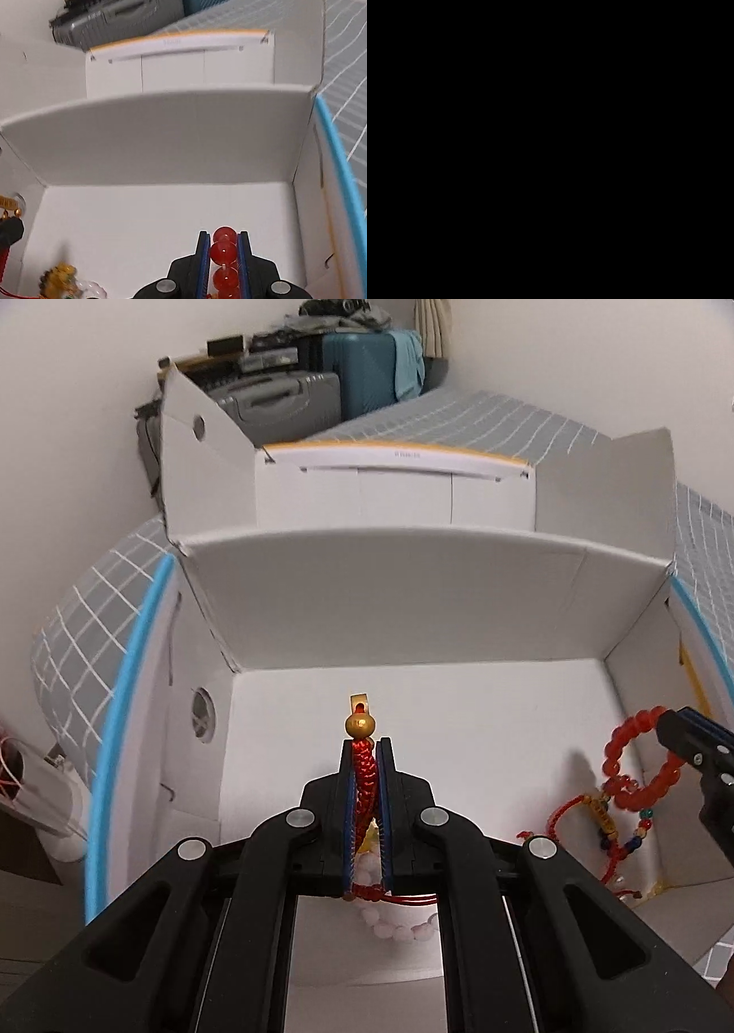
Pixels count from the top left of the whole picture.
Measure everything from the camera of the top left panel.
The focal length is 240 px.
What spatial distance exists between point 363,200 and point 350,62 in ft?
1.335

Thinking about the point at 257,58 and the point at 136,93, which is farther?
the point at 257,58

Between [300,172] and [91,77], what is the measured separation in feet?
1.295

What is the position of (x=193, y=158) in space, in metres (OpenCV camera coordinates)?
(0.009, 0.009, 0.234)

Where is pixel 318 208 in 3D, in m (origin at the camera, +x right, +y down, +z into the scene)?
(0.097, 0.041, 0.153)

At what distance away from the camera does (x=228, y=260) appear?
0.106 metres

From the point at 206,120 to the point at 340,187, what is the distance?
0.116 m

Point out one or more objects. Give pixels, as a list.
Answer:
- red bead bracelet (224,253)

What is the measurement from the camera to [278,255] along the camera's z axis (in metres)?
0.193

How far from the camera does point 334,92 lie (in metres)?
0.369

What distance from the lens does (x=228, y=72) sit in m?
0.384

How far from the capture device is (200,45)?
38.6 cm

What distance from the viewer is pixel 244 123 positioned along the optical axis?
19.4 centimetres

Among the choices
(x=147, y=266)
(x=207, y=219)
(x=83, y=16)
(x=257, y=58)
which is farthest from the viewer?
(x=83, y=16)

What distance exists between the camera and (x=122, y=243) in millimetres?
233

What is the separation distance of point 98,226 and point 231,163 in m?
0.160

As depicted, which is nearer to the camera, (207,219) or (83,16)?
(207,219)

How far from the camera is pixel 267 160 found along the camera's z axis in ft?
0.728
